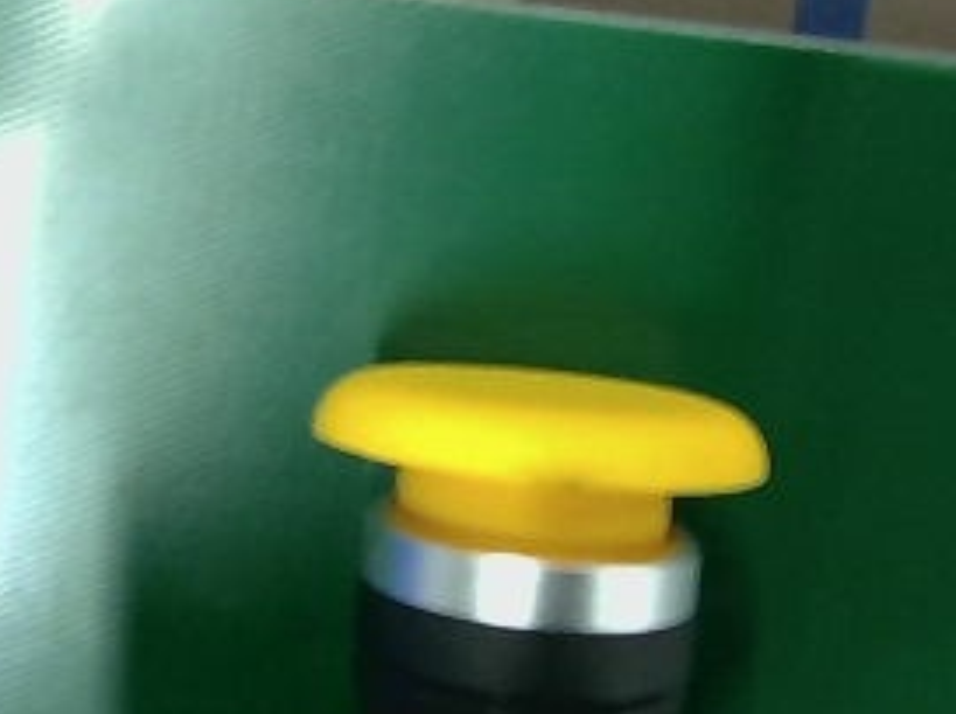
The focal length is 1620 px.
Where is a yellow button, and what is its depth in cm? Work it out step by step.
Position in the image: (558, 463)
Edges: (315, 435), (746, 487)
Size in pixels = √((746 - 315)² + (487 - 435)²) = 434 px
Real size ≈ 3.9 cm
Depth = focal length × real size / size in pixels = 1620 × 3.9 / 434 = 14.6 cm
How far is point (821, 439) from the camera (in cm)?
16.7
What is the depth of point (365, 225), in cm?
16.6
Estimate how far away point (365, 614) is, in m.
0.141
